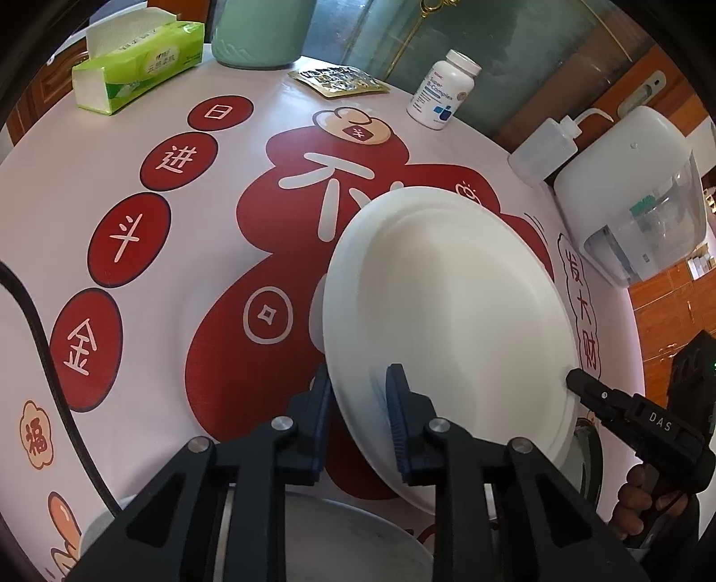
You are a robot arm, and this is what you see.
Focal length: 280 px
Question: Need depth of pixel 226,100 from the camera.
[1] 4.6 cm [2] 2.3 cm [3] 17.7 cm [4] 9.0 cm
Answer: 3

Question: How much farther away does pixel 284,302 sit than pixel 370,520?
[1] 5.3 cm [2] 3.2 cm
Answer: 1

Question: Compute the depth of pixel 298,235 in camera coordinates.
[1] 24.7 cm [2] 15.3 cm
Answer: 2

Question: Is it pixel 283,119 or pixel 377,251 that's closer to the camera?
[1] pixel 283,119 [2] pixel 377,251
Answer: 2

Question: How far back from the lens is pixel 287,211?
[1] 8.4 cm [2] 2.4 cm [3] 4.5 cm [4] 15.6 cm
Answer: 4

